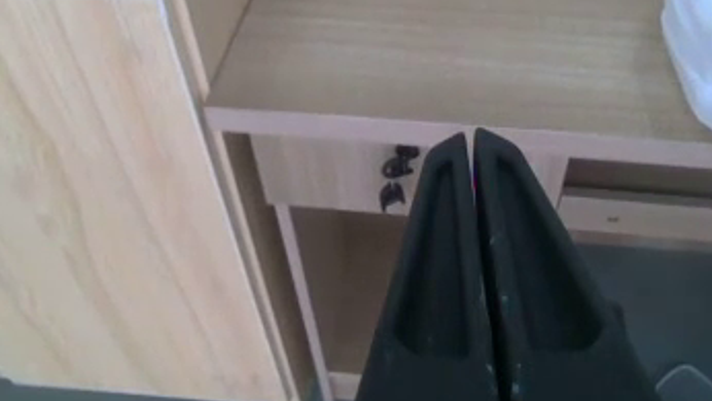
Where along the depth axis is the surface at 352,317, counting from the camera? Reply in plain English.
About 969 millimetres.
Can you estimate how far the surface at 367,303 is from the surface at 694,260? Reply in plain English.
Roughly 578 millimetres in a straight line.
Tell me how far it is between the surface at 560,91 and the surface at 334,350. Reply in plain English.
Estimated: 544 millimetres.
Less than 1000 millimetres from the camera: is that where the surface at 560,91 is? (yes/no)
Yes.
